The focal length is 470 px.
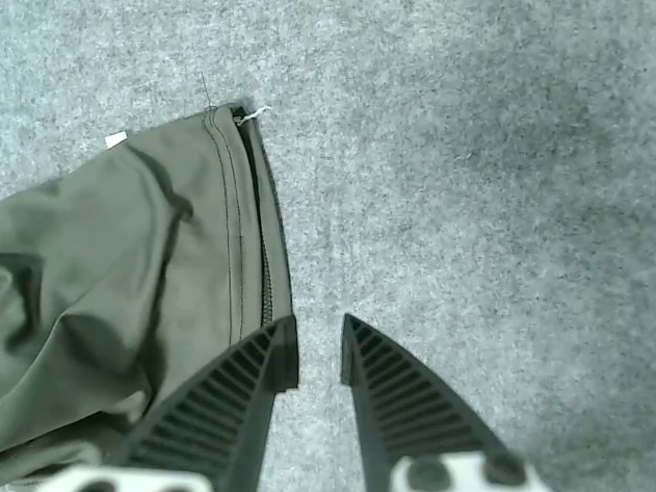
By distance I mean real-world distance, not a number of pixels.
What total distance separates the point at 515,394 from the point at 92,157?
277 millimetres

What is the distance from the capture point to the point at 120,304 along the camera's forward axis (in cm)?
26.3

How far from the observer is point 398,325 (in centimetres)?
26.0

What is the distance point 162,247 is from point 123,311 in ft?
0.140

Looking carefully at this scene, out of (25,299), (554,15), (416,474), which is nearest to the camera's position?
(416,474)

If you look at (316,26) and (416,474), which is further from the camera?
(316,26)

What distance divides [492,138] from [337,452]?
194 mm

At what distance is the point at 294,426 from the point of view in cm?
27.4

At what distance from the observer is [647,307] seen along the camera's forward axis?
240 millimetres

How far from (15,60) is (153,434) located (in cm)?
29.4

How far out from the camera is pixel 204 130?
260 mm

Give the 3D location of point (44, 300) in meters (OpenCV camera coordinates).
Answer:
(-0.162, 0.031, 0.268)

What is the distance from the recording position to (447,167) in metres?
0.251

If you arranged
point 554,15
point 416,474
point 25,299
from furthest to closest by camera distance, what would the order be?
point 25,299 → point 554,15 → point 416,474

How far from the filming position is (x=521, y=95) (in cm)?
24.3

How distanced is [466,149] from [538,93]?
4.4cm

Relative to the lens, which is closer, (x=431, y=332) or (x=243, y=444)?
(x=243, y=444)

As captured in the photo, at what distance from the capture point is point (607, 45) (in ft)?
0.772

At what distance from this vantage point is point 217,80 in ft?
0.874

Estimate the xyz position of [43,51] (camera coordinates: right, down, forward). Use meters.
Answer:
(-0.172, -0.117, 0.283)

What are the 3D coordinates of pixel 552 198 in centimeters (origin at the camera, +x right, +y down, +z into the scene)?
(11.6, -2.5, 24.4)

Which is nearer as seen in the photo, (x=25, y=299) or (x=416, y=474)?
(x=416, y=474)

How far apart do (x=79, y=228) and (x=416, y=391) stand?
0.801ft
